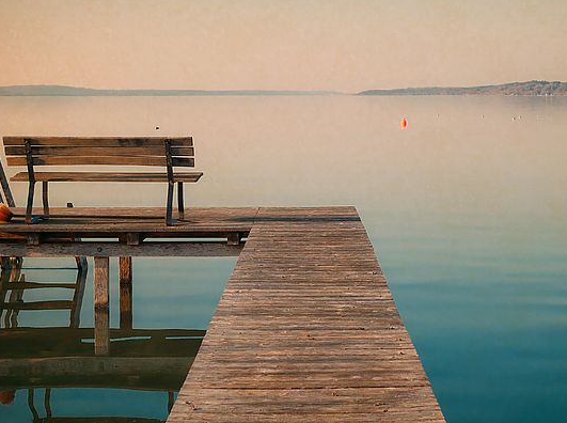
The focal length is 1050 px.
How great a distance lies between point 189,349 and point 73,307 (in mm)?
2905

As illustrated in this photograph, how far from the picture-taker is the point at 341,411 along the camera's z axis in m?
5.47

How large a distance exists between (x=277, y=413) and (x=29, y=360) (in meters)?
6.42

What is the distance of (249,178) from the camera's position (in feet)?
101

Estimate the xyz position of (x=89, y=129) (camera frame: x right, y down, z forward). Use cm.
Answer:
(-1118, -471, 6135)

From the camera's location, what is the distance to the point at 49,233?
479 inches

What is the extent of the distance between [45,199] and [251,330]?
6.41 meters

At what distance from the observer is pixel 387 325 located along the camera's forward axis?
24.1 feet

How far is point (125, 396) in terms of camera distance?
9.96m

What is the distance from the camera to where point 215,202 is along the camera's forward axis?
25.2 metres

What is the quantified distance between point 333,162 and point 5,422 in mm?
27548

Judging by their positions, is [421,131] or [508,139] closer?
[508,139]

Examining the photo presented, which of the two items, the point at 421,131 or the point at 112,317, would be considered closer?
the point at 112,317

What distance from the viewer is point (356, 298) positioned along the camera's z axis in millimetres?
8277

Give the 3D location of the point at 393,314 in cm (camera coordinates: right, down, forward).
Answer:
(80, 75, 765)

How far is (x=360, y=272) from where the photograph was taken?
368 inches

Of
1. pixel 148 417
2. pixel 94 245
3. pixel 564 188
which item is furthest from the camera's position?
pixel 564 188

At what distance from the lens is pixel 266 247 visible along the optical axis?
10.9 metres

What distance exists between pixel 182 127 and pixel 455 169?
37.0 meters

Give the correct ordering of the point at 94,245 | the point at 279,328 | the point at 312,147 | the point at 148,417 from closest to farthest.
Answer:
the point at 279,328
the point at 148,417
the point at 94,245
the point at 312,147

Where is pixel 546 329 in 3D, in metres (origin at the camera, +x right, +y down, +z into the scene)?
(2.98, 1.34, 11.86)

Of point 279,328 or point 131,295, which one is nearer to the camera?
point 279,328

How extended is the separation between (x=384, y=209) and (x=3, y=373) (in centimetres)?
1337
